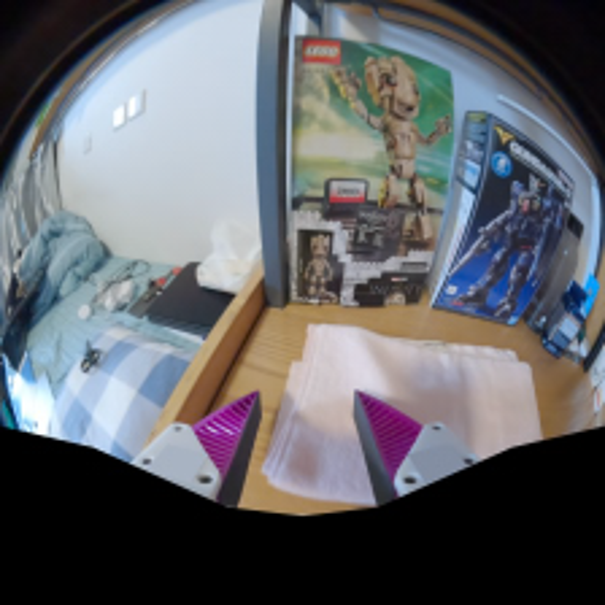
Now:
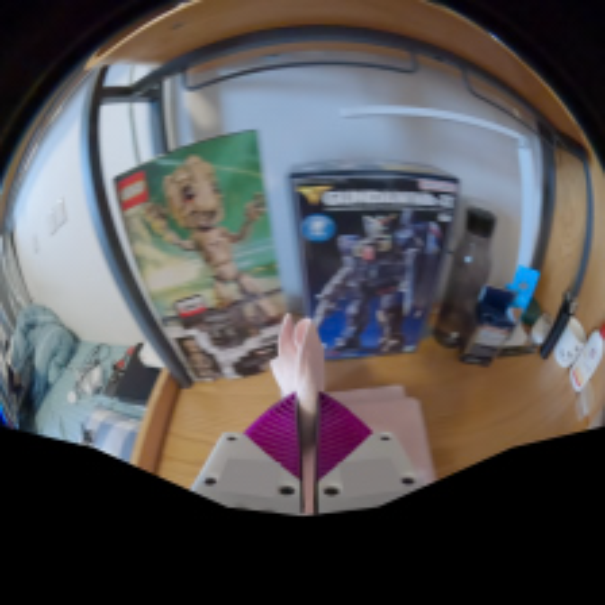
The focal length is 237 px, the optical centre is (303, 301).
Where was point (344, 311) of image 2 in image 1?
[492, 255]
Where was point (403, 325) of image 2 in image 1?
[521, 291]
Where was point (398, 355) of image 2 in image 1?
[502, 325]
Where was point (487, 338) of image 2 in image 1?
[567, 327]
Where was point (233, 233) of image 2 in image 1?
[422, 135]
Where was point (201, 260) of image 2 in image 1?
[383, 144]
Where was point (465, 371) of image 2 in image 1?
[545, 356]
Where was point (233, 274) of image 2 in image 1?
[410, 173]
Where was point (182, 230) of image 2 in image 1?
[373, 107]
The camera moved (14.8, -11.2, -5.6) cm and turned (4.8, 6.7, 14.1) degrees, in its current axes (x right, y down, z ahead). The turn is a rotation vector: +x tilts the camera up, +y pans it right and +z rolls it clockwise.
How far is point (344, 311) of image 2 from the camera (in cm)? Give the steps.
In image 1: (492, 255)
Lens distortion: too large to triangulate
Estimated depth ≈ 32.8 cm
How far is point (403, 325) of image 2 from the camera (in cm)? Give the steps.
In image 1: (521, 291)
Lens distortion: too large to triangulate
Estimated depth ≈ 34.6 cm
